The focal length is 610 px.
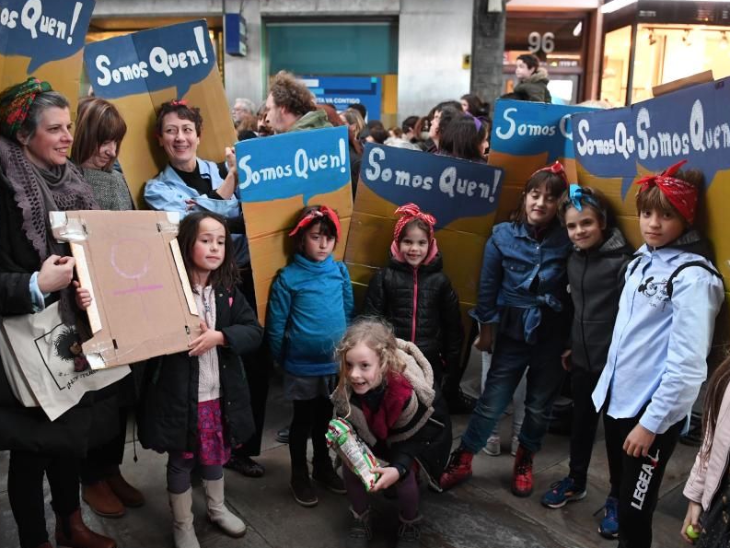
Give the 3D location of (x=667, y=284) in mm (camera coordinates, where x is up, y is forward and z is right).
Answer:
(-39, 2322, 1143)

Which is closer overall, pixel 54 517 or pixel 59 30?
pixel 59 30

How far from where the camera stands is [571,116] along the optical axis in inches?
123

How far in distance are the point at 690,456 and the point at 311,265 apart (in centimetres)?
264

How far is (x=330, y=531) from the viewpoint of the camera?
9.66 feet

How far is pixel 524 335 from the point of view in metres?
3.22

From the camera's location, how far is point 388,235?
11.4 feet

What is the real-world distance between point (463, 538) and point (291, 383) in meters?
1.12

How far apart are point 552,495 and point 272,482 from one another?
151 centimetres

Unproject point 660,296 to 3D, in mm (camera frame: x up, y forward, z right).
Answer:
(-85, 2352, 1130)

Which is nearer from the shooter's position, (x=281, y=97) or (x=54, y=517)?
(x=54, y=517)

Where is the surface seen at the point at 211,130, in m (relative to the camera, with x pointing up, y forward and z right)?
(0.81, 3.46, -0.87)

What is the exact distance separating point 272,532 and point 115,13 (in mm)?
10290

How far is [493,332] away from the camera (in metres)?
3.45

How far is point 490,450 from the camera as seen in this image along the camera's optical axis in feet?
12.3

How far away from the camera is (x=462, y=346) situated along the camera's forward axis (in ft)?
11.8

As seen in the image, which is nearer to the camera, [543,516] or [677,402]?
[677,402]

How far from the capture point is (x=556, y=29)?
1118 centimetres

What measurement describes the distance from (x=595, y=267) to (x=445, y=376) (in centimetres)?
143

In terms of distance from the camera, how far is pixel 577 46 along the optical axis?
441 inches

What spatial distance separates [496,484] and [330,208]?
5.88 ft

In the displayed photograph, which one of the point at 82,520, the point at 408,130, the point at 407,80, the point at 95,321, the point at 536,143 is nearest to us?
the point at 95,321

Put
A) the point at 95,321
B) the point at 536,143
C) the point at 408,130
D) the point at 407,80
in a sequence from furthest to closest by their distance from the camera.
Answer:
the point at 407,80
the point at 408,130
the point at 536,143
the point at 95,321
